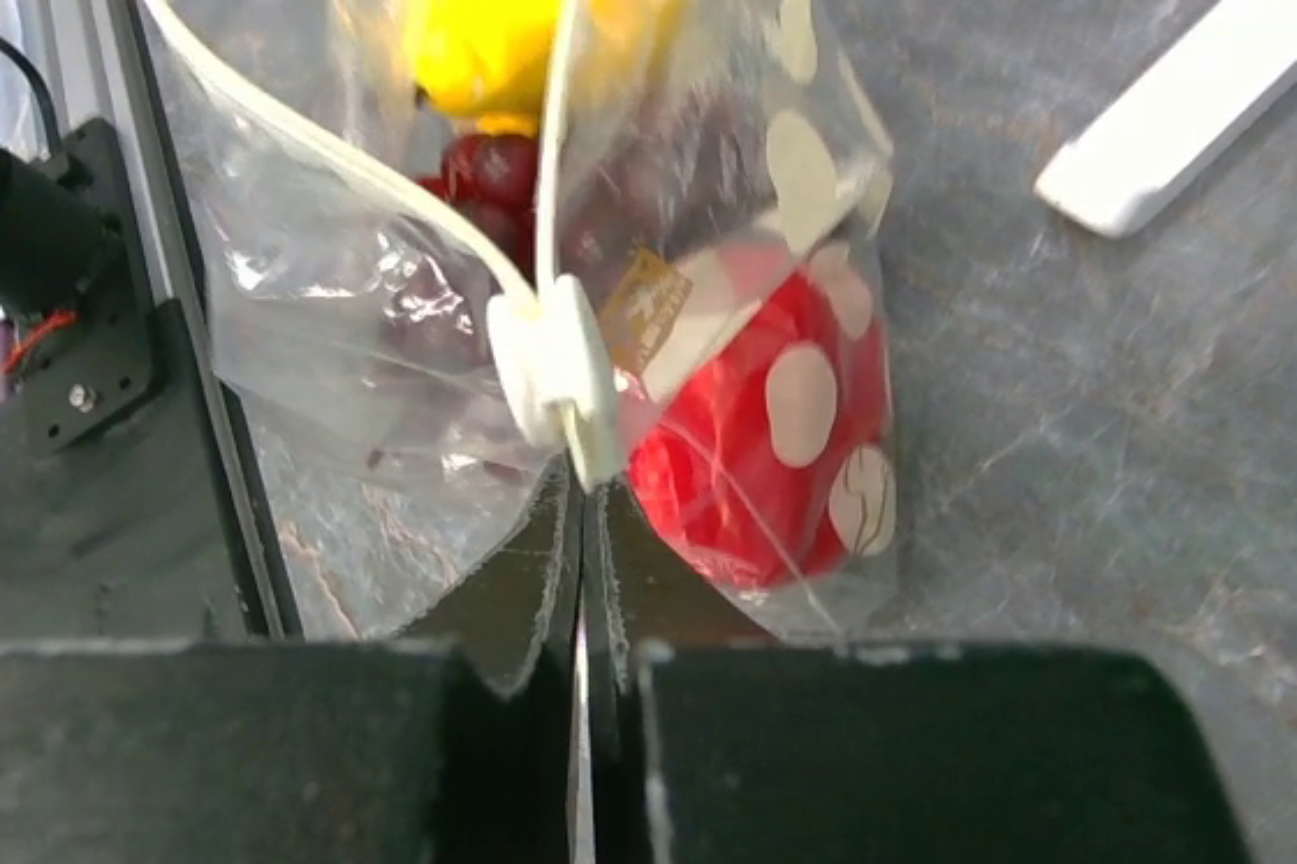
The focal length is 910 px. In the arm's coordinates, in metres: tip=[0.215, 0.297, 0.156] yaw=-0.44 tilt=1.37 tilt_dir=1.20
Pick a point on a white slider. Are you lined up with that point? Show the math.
White slider: at (1274, 26)
Going straight down, the gripper lands at: (586, 480)
Error right in the picture ≈ 0.179 m
Error up in the picture ≈ 0.159 m
Picture right, in the arm's axes = (cos(yaw), sin(yaw)) = (cos(-0.44), sin(-0.44)) = (0.905, -0.426)
Picture up, in the arm's axes = (-sin(yaw), cos(yaw)) = (0.426, 0.905)
Move = error right × picture right + error up × picture up = 0.179 × (0.905, -0.426) + 0.159 × (0.426, 0.905) = (0.230, 0.068) m
New position = tip + move = (0.215, 0.297) + (0.230, 0.068) = (0.445, 0.365) m
Distance to move = √(0.230² + 0.068²) = 0.240 m
Lined up (within 0.02 m)? 0.240 ≥ 0.02, so no
